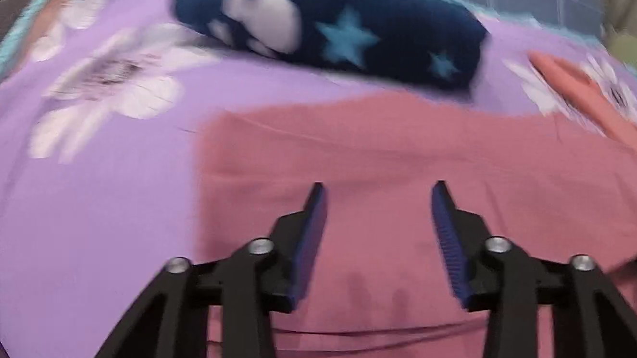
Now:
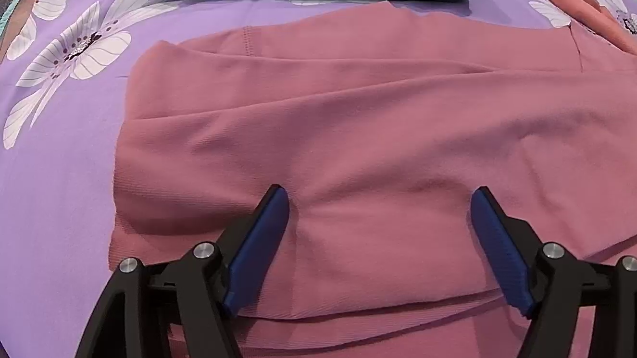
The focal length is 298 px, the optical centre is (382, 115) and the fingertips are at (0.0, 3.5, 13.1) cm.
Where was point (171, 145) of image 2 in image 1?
[241, 197]
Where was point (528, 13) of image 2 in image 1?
[519, 99]
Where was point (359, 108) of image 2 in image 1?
[386, 185]
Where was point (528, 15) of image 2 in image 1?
[519, 101]
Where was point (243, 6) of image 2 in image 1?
[284, 76]
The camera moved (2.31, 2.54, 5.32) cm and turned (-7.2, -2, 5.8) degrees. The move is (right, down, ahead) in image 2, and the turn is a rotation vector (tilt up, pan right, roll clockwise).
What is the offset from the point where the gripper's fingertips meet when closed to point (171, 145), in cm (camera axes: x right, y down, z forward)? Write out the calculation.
Same point in image 1: (241, 197)
Lens distortion: too large to triangulate
Depth ≈ 10.4 cm
Right of the camera ≈ -9.1 cm
Down from the camera ≈ 1.3 cm
Offset = (right, down, depth) - fingertips = (-9.1, 1.3, 10.4) - (0.0, 3.5, 13.1) = (-9.1, -2.2, -2.7) cm
Between the fingers? no
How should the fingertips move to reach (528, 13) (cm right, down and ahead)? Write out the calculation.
Same point in image 1: (519, 99)
Lens distortion: too large to triangulate
Depth ≈ 25.3 cm
Right of the camera ≈ 14.2 cm
Down from the camera ≈ -9.9 cm
Offset = (right, down, depth) - fingertips = (14.2, -9.9, 25.3) - (0.0, 3.5, 13.1) = (14.2, -13.4, 12.2) cm
Between the fingers? no
